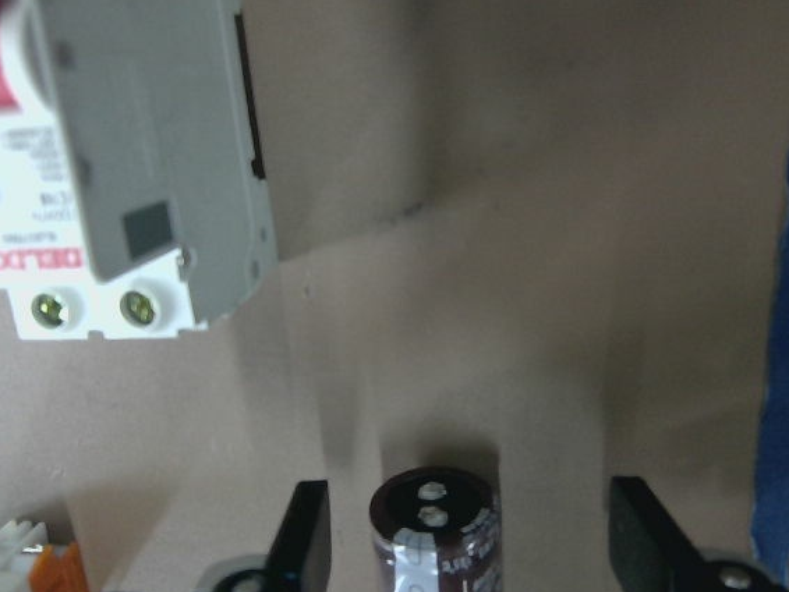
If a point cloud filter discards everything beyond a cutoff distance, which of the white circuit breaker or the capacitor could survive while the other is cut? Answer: the white circuit breaker
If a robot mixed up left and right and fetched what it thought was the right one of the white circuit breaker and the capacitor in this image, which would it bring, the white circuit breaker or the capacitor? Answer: the white circuit breaker
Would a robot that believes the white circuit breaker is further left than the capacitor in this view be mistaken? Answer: no
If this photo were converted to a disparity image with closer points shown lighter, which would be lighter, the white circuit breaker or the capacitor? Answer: the white circuit breaker
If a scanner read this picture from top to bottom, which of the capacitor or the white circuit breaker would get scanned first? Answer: the white circuit breaker
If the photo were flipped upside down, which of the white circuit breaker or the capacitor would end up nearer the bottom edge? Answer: the white circuit breaker
